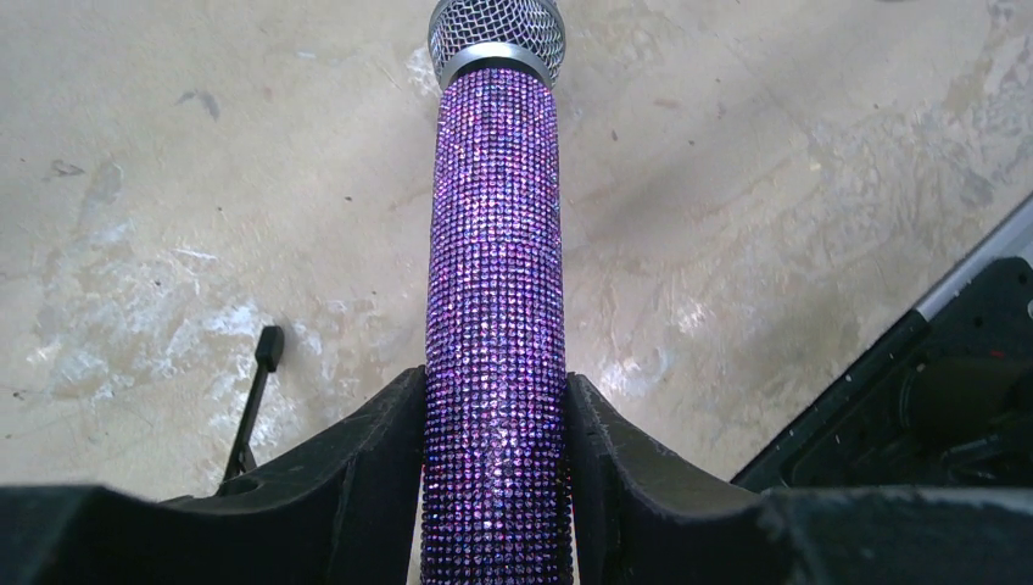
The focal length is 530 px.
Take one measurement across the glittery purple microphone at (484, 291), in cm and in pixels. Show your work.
True span ≈ 3.6 cm
Edge pixels: (429, 292), (560, 291)
Span in pixels = √((560 − 429)² + (292 − 291)²) = 131 px
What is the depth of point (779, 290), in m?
0.30
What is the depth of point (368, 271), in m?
0.27
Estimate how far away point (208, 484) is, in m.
0.26
